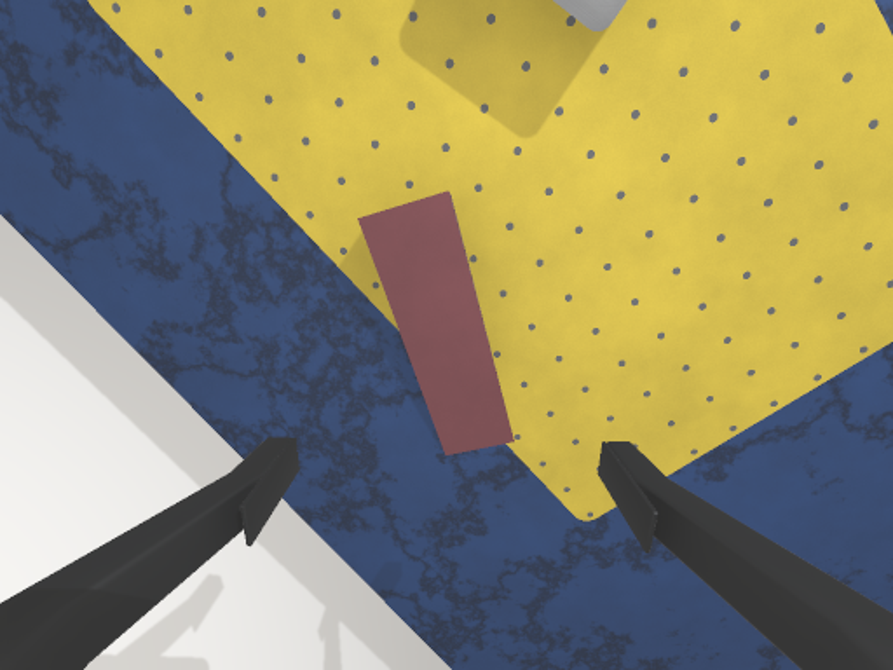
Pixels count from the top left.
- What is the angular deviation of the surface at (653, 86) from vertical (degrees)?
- 90 degrees.
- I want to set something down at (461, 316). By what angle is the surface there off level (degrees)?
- 8 degrees.
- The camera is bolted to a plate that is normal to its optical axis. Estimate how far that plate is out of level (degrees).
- 17 degrees.
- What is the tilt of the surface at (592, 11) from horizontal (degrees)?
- 90 degrees.
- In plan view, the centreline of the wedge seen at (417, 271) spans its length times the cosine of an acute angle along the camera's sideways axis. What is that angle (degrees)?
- 74 degrees.
